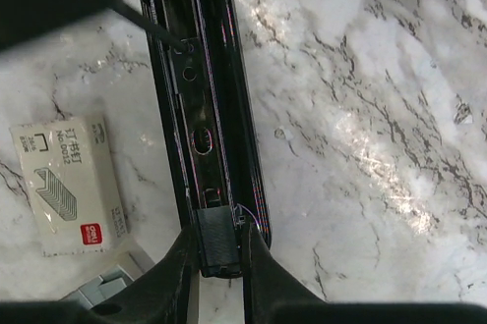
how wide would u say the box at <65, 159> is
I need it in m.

0.03 metres

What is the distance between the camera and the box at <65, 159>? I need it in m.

0.15 metres

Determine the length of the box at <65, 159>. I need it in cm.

5 centimetres

